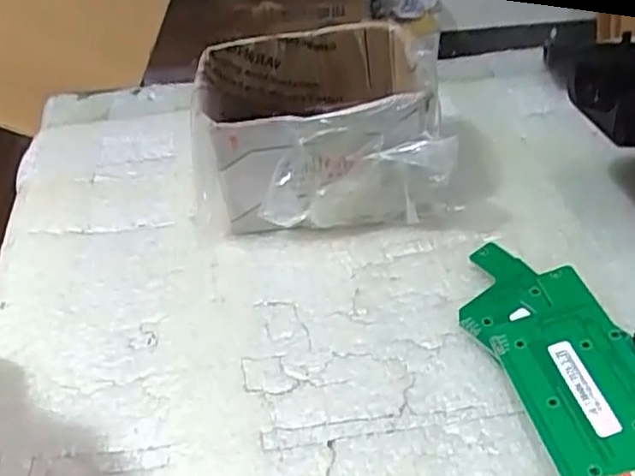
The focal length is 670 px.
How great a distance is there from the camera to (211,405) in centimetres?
31.2

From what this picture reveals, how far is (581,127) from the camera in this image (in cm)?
45.9

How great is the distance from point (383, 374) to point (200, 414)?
0.088 meters

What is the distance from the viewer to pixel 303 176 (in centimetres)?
37.3

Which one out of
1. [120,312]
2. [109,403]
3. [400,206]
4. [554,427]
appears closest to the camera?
[554,427]

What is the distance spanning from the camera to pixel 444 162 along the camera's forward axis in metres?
0.353

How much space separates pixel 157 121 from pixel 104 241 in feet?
0.428

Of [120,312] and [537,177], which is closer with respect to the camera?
[120,312]

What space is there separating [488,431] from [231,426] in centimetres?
11.5

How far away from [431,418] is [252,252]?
0.460ft

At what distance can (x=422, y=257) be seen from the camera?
37.9 centimetres

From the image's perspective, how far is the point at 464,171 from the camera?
1.437 feet

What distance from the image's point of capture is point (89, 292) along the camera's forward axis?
1.179 ft

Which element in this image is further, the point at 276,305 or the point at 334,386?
the point at 276,305

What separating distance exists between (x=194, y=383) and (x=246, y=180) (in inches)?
4.49

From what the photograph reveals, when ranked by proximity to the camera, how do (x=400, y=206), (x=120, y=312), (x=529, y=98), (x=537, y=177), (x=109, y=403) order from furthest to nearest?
(x=529, y=98)
(x=537, y=177)
(x=400, y=206)
(x=120, y=312)
(x=109, y=403)

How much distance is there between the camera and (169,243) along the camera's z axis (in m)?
0.391

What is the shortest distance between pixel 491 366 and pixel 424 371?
0.104 ft

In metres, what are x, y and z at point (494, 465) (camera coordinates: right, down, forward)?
(0.076, 0.097, 0.287)

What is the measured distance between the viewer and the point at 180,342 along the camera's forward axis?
33.9cm

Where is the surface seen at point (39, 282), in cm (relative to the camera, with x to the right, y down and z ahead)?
(-15.2, 2.4, 36.9)

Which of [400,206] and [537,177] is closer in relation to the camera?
[400,206]

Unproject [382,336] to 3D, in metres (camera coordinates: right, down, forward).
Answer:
(0.033, 0.049, 0.339)
